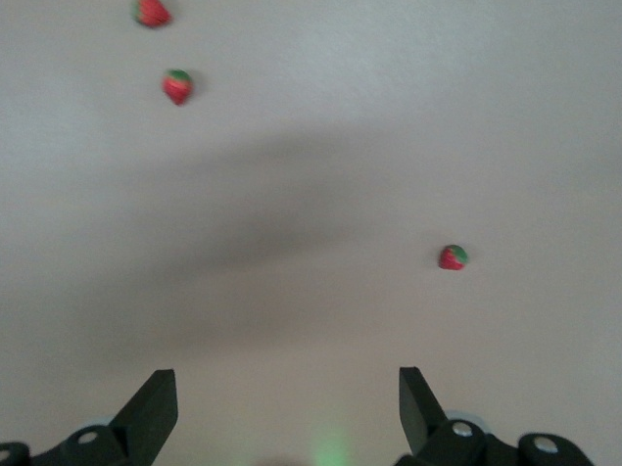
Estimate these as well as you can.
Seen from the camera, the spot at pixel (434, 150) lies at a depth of 47.1 cm.
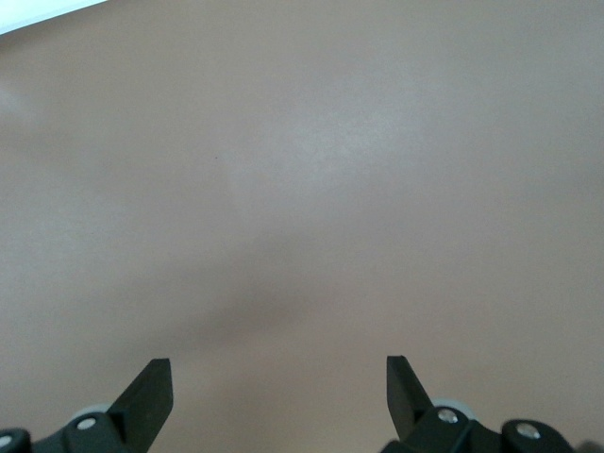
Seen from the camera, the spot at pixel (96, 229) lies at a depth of 61.6 cm.
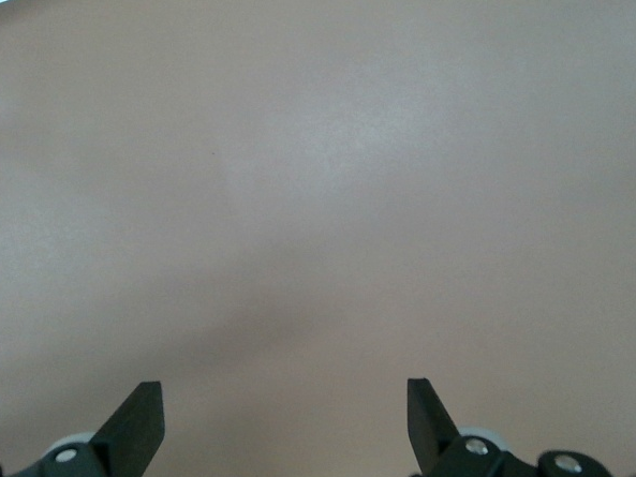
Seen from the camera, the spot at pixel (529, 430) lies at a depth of 67.8 cm.
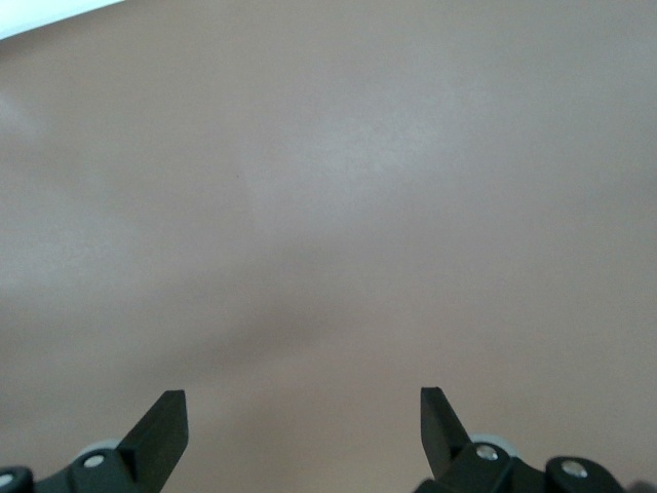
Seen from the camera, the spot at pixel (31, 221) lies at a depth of 60.2 cm.
